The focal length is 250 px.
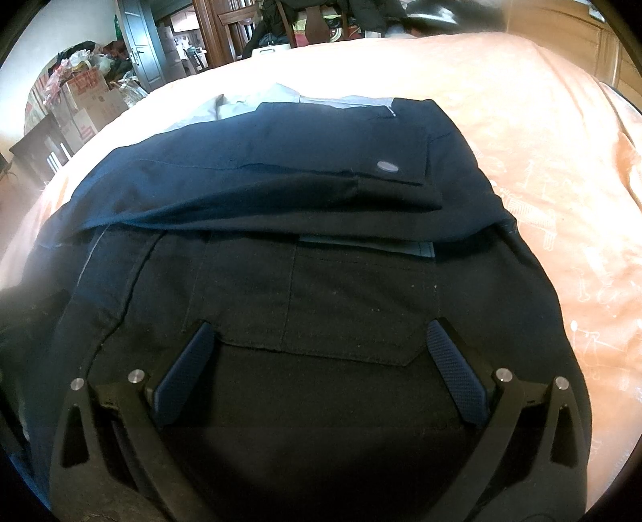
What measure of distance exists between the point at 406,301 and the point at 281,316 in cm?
4.9

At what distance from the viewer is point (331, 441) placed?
6.0cm

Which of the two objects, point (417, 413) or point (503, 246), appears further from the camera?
point (503, 246)

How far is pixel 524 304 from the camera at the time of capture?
0.267 ft

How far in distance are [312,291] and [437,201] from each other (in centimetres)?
6.6

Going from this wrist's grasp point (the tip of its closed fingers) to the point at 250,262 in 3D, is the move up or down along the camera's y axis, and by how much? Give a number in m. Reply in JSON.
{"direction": "up", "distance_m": 0.033}

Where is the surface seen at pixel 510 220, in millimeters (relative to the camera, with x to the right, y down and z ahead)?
(97, -17, 95)

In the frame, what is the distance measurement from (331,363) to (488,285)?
77 millimetres

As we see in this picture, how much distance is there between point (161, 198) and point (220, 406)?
4.55 inches

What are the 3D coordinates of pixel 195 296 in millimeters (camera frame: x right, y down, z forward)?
(-54, 18, 96)

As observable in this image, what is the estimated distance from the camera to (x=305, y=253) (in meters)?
0.101

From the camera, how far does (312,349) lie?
0.082 metres

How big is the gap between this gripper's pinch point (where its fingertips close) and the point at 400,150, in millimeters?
108

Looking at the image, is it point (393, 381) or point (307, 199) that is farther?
point (307, 199)

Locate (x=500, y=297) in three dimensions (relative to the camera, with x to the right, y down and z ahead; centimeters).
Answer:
(8.2, 2.0, 8.6)

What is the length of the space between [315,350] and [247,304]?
0.032m

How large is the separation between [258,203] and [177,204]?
43mm

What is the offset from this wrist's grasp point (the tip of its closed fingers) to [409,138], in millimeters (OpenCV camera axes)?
(58, -113, 11)

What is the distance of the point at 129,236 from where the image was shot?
114mm

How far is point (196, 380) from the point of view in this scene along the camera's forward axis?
0.069m

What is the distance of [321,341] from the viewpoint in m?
0.084

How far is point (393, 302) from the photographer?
91mm

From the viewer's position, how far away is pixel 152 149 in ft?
0.504

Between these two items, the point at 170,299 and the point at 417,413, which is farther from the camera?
the point at 170,299

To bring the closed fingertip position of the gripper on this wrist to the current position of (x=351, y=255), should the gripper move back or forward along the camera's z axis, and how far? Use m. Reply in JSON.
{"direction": "back", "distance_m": 0.029}
